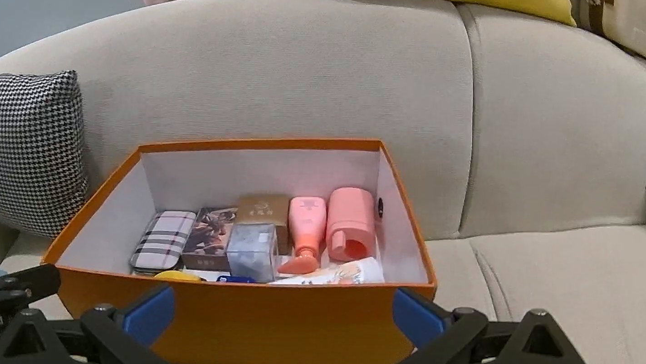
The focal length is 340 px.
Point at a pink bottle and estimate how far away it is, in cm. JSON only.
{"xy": [349, 230], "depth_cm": 33.8}
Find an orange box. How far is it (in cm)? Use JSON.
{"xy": [228, 326], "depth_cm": 22.3}
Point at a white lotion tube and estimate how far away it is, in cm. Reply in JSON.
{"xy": [364, 271], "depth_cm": 31.9}
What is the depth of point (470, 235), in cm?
41.4
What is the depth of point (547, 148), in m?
0.352
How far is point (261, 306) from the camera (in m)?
0.208
